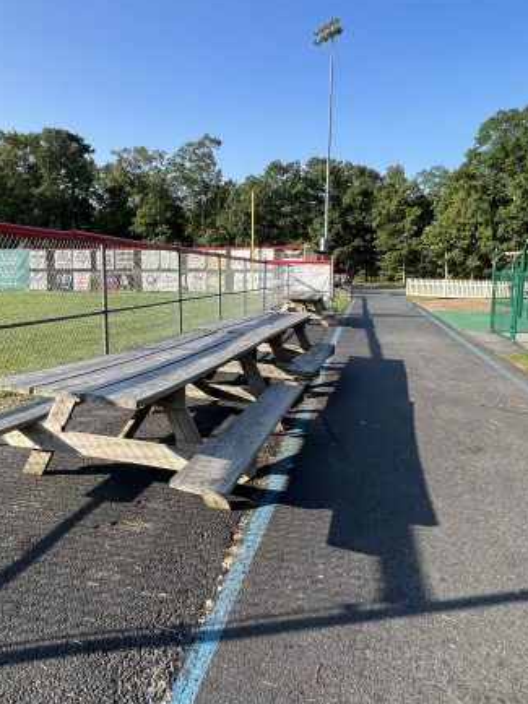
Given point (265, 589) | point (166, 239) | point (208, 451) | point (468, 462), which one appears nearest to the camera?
point (265, 589)

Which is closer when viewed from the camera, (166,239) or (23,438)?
(23,438)

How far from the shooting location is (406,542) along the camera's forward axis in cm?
335

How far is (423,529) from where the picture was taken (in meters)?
3.53

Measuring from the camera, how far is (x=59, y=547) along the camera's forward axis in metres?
3.01

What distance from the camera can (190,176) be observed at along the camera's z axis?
257ft

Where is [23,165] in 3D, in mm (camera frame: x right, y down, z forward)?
(-29248, -22740, 63544)

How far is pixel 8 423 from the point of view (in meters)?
3.45

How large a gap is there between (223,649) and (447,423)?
14.0ft

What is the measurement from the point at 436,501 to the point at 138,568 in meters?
2.12

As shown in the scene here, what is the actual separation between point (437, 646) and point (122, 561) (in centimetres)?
154

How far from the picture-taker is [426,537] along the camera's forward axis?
3.43 m

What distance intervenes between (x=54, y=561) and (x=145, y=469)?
1.39 m

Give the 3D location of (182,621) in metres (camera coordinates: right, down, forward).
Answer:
(-0.37, 1.19, 2.48)

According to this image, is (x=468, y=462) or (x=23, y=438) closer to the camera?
(x=23, y=438)

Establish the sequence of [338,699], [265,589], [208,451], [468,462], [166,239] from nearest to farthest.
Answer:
[338,699], [265,589], [208,451], [468,462], [166,239]

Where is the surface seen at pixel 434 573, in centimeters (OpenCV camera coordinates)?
(86, 113, 303)

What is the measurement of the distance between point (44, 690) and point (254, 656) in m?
0.82

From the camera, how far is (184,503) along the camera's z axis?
3.70 m

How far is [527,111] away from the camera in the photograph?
53979mm

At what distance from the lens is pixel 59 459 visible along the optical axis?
14.2 ft

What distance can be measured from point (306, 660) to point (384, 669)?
0.30 meters

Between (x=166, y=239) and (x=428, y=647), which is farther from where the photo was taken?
(x=166, y=239)
